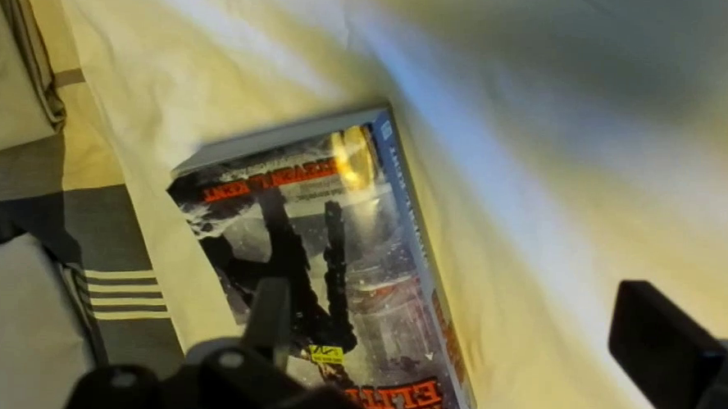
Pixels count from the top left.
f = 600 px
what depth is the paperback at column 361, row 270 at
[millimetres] The paperback at column 361, row 270 sits about 268 mm away.
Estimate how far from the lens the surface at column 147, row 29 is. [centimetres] Maybe 29.1 cm.
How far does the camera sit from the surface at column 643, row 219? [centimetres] It's roughly 24.3 cm from the lens.
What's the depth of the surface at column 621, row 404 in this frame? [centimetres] The depth is 26.9 cm.
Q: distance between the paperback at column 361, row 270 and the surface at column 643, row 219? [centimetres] About 11.6 cm, straight-line.
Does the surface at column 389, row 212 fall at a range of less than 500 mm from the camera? yes
